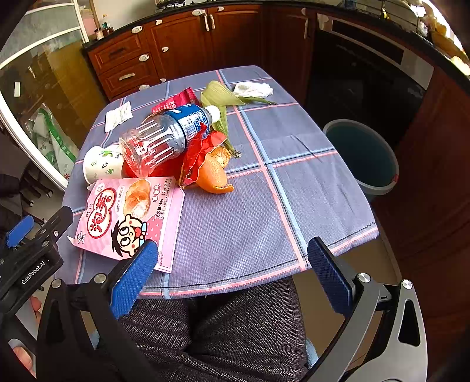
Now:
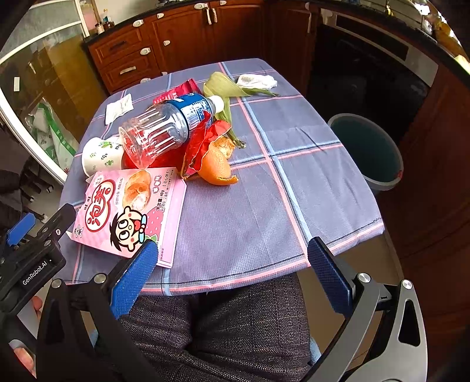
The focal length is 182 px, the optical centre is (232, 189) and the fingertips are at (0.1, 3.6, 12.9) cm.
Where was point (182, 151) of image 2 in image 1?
[180, 161]
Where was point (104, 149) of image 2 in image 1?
[105, 158]
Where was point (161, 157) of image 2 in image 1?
[159, 167]
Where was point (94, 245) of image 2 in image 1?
[96, 250]
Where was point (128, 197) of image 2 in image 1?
[129, 205]
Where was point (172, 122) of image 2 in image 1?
[170, 134]
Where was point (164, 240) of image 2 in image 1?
[164, 246]
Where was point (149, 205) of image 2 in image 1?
[149, 213]
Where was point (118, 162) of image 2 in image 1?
[118, 171]
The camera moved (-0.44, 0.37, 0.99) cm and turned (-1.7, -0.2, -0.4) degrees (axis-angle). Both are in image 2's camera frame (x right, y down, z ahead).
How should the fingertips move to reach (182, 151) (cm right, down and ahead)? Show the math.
In image 1: (180, 161)
Lens distortion: small
Corrected for the turn = (180, 161) rotated by (1.7, 0.2, 0.4) degrees = (181, 155)
Shift in y = 155 - 151 = 4 px, too small to triangulate
Depth by eye ≈ 22.9 cm
Right of the camera ≈ -6.6 cm
Down from the camera ≈ -5.0 cm
From the fingertips = (right, down, depth) - fingertips = (-6.6, -5.0, 22.9) - (0.1, 3.6, 12.9) = (-6.7, -8.6, 10.0) cm
Would closing now pinch that exact spot? no
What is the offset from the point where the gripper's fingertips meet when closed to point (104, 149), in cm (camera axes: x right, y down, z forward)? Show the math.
In image 1: (105, 158)
Lens distortion: too large to triangulate
Depth by eye ≈ 22.9 cm
Right of the camera ≈ -20.1 cm
Down from the camera ≈ -6.4 cm
From the fingertips = (right, down, depth) - fingertips = (-20.1, -6.4, 22.9) - (0.1, 3.6, 12.9) = (-20.2, -10.0, 10.0) cm
Would closing now pinch that exact spot? no
